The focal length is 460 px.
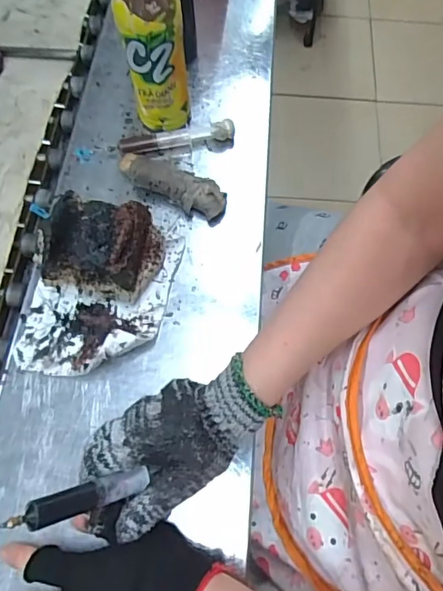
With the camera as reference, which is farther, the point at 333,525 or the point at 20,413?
the point at 20,413

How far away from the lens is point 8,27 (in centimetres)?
62.4

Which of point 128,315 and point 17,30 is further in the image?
point 17,30

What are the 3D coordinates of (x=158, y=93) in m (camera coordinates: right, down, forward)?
(-0.066, -0.210, 0.466)

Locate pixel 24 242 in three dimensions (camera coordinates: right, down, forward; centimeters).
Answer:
(-21.5, -6.0, 51.9)

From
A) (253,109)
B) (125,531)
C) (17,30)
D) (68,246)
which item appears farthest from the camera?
(17,30)

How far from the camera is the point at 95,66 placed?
563 millimetres

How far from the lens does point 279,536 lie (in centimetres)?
44.0

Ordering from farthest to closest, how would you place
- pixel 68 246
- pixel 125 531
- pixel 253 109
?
pixel 253 109
pixel 68 246
pixel 125 531

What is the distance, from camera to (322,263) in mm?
335

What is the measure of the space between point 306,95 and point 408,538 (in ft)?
4.446

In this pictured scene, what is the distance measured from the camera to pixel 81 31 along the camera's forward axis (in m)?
0.630

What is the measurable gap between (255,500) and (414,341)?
9.50 inches

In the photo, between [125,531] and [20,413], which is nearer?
[125,531]

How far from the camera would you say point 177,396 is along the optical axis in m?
0.379

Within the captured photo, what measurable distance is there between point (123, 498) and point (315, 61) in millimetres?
1454

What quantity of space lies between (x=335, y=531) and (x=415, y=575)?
3.04 inches

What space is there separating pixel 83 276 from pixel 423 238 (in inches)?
11.06

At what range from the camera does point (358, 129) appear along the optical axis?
139.9 centimetres

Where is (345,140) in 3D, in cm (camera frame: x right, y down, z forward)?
(39.2, -49.3, 140.0)

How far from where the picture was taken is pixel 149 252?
0.454 meters

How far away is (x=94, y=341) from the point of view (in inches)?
17.60

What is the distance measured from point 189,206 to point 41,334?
0.189 m
